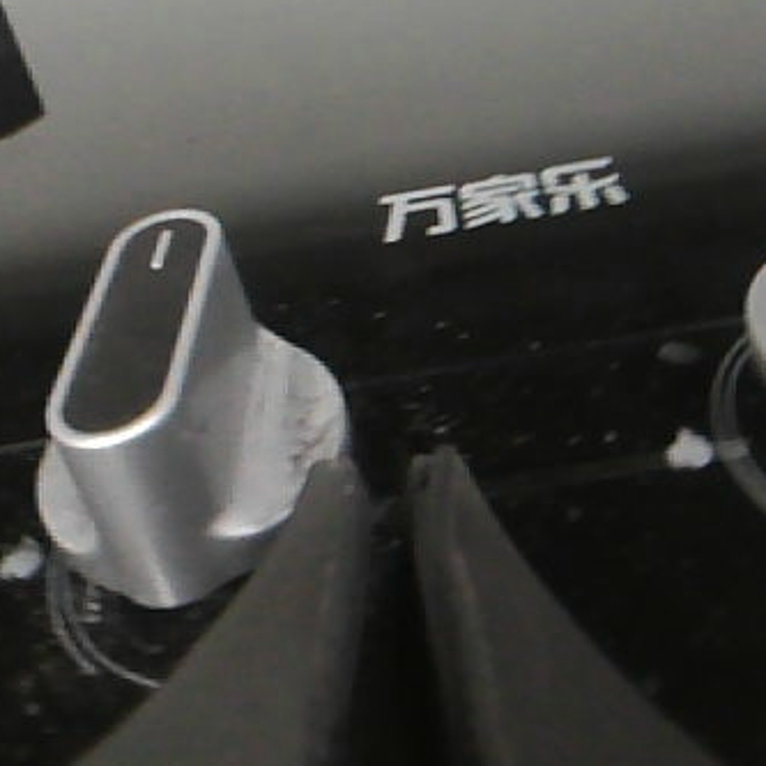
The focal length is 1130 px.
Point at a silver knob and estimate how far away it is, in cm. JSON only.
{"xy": [192, 419], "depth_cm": 13.4}
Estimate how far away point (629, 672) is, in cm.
13.8
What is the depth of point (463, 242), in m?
0.21
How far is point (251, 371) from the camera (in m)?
0.16
